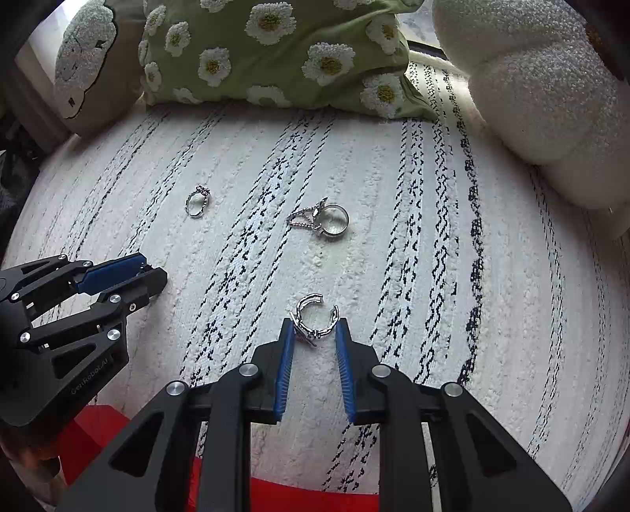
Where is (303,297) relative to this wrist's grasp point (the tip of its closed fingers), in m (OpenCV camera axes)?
(-0.007, -0.016, 0.010)

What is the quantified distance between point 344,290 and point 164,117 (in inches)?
12.66

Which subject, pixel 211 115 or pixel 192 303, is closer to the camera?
pixel 192 303

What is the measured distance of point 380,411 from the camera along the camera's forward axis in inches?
2.43

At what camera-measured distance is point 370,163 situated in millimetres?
173

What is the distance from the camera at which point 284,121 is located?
20.2cm

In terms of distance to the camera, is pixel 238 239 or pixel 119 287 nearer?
pixel 119 287

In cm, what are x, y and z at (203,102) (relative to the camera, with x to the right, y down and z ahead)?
(-13.1, -19.1, 22.2)

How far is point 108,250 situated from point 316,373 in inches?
8.24

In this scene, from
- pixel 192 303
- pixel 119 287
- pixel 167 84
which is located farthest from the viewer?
pixel 167 84

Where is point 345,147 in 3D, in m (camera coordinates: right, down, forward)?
(0.026, -0.093, 0.181)

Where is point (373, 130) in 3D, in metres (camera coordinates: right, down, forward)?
(0.054, -0.118, 0.189)

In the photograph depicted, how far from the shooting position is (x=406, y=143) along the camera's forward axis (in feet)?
0.595

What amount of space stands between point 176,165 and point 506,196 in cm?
30.8

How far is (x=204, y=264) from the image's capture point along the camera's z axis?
152mm

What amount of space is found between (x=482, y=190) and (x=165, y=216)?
0.870ft

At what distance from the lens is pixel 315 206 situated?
0.157 metres

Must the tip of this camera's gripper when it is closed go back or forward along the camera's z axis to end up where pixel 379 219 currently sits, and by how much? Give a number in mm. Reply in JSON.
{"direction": "forward", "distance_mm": 25}

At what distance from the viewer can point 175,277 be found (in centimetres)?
14.9

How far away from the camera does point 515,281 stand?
130 mm

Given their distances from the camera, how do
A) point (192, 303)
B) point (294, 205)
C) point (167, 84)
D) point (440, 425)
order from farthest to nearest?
point (167, 84) > point (294, 205) > point (192, 303) > point (440, 425)

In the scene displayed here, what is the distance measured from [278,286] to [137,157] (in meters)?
0.243

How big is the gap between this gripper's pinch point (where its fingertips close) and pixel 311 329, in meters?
0.002

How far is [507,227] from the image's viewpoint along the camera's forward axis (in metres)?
0.146

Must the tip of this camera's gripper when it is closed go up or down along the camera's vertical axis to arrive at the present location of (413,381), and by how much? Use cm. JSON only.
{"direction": "down", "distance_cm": 3.0}

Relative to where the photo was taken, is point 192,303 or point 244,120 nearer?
point 192,303

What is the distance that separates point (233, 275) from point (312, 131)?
141mm
